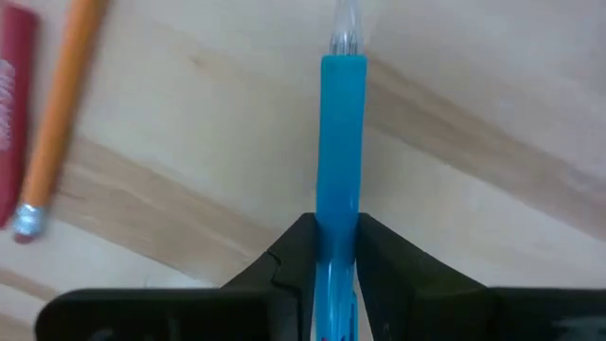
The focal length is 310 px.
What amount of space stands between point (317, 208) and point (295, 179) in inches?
0.96

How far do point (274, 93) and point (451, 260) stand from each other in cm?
9.7

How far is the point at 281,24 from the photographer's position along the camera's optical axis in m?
0.10

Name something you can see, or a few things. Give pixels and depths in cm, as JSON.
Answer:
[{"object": "wooden table", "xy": [492, 114], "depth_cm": 10.8}, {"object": "light blue pen", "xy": [340, 161], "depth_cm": 9.3}, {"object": "orange pencil", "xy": [57, 124], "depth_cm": 11.3}]

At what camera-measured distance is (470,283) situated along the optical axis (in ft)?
0.20

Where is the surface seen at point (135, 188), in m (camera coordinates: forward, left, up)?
(0.123, 0.067, -0.006)

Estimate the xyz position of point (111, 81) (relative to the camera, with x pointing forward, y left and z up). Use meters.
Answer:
(0.111, 0.070, 0.033)

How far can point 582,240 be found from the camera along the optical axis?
121mm

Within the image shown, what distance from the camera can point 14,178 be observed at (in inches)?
4.75

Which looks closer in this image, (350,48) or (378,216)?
(350,48)

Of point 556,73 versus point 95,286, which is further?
point 95,286

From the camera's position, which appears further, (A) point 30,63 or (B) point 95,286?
(B) point 95,286

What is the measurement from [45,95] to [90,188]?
3.8 cm

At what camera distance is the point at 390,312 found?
7.0cm

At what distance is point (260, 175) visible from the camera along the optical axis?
119 mm

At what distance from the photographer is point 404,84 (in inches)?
4.21

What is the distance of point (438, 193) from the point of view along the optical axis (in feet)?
0.39

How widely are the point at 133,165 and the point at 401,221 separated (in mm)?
108
